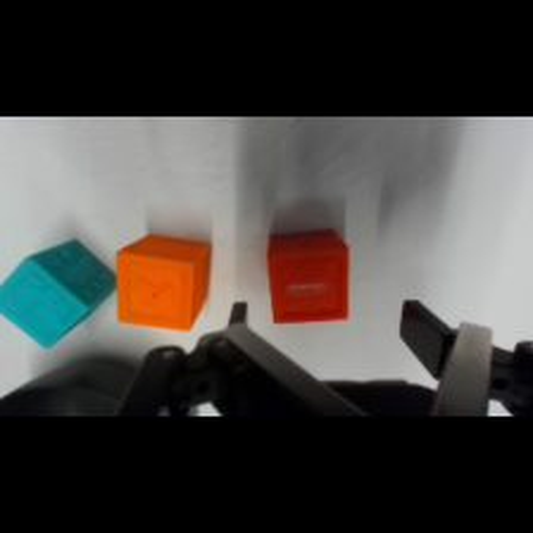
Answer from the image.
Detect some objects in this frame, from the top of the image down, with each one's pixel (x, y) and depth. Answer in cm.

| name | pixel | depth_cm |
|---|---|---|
| orange cube | [308, 272] | 19.3 |
| orange cube | [162, 281] | 20.4 |
| teal cube | [48, 293] | 21.0 |

